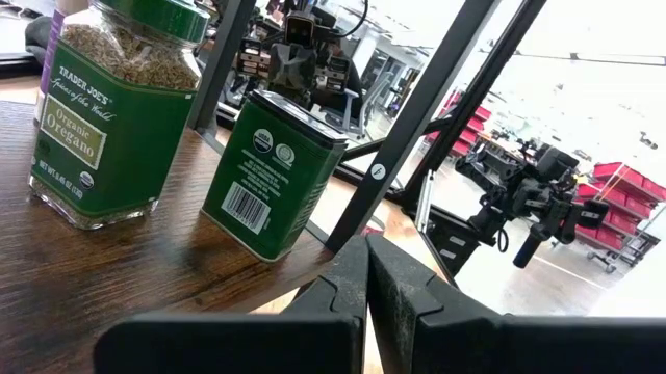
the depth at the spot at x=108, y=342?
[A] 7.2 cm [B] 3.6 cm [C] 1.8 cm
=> B
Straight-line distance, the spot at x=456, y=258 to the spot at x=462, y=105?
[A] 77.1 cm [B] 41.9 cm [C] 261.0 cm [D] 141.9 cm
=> B
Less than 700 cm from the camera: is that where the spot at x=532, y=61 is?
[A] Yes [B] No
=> A
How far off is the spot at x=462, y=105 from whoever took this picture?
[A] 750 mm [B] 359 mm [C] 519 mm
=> A
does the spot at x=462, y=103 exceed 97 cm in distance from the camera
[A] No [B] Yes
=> A
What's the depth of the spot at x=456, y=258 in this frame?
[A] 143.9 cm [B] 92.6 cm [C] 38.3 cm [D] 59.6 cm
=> B
